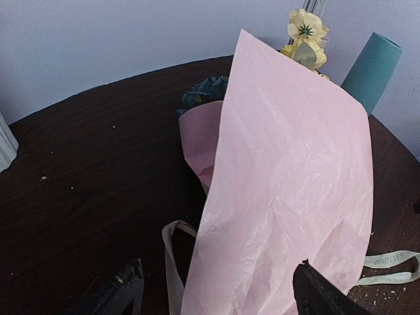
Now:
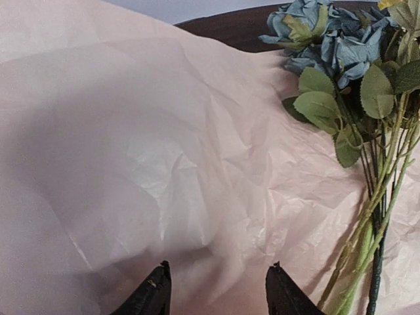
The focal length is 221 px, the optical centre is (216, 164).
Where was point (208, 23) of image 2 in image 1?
[105, 91]
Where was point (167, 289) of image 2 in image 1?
on the gripper
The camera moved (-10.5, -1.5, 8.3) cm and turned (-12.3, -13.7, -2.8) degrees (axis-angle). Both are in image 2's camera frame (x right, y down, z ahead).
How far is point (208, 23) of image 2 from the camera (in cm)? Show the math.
In image 1: (105, 91)
Lens distortion: too large to triangulate
Depth ~ 29.6 cm
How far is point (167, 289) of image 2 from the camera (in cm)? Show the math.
In image 1: it moves with the camera, so can't triangulate
Depth ~ 8.8 cm
